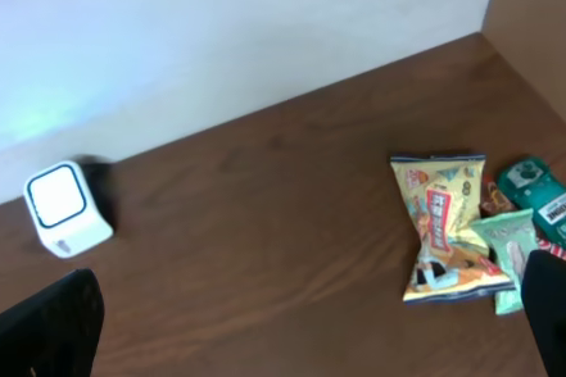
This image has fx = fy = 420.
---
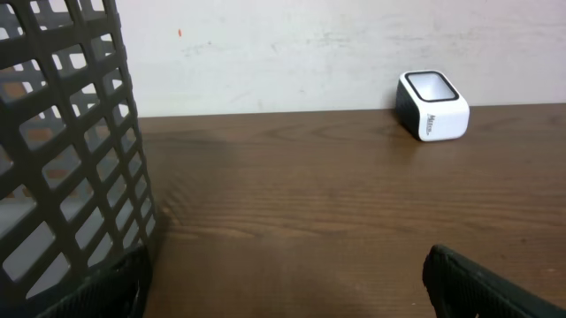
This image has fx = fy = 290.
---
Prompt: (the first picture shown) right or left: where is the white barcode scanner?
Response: left

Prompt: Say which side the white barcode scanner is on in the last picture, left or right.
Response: right

